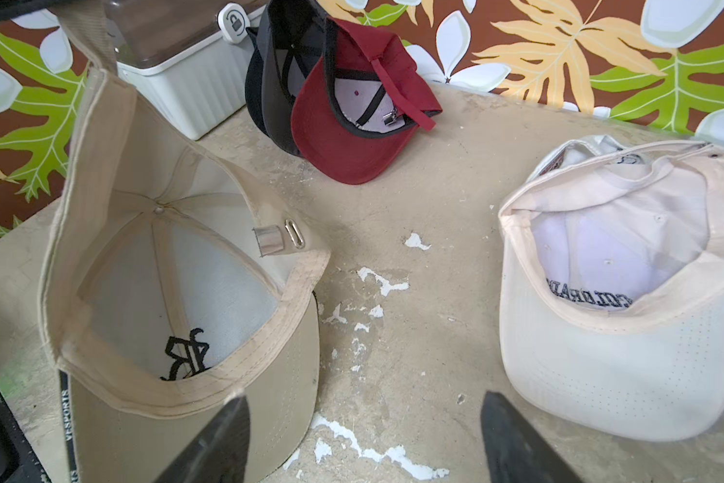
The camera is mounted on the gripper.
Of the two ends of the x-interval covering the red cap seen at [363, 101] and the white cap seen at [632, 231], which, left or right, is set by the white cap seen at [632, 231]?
Right
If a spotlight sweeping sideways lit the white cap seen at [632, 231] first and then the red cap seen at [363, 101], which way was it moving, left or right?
Left
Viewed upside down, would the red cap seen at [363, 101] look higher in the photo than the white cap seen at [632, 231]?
No
